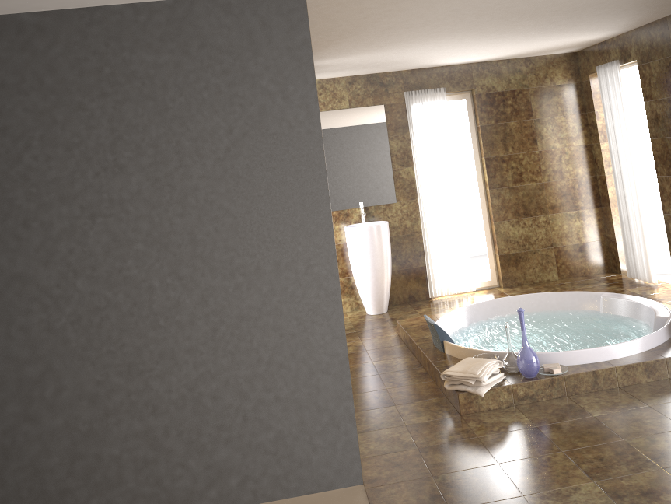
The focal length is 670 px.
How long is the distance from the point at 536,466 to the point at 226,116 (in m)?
2.28

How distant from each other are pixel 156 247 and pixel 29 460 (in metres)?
1.10

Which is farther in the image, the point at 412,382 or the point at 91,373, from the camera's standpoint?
the point at 412,382

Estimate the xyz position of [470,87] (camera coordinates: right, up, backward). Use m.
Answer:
(1.51, 1.80, -7.30)

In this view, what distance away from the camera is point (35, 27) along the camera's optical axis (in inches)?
127

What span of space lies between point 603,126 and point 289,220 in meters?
5.13

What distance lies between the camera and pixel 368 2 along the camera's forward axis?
12.6 feet

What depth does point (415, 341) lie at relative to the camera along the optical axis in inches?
218

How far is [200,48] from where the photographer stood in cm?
332

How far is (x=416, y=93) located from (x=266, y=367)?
451 centimetres

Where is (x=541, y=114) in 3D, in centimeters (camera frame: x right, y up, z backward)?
(233, 151, -741)

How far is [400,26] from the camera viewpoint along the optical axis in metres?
4.67

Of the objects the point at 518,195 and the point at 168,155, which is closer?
the point at 168,155

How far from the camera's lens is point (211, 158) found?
11.1 ft

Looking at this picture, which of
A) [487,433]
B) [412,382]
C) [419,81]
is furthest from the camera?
[419,81]

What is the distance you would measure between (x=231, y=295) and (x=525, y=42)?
421 cm

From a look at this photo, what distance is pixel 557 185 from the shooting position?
752 cm

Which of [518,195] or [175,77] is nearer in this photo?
[175,77]

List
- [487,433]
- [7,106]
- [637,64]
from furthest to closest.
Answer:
1. [637,64]
2. [487,433]
3. [7,106]

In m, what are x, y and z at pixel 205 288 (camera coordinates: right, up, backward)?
(-0.64, -0.17, -3.47)

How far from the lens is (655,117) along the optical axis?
20.2 ft

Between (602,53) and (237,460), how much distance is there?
18.2 feet

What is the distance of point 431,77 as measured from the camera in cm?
725
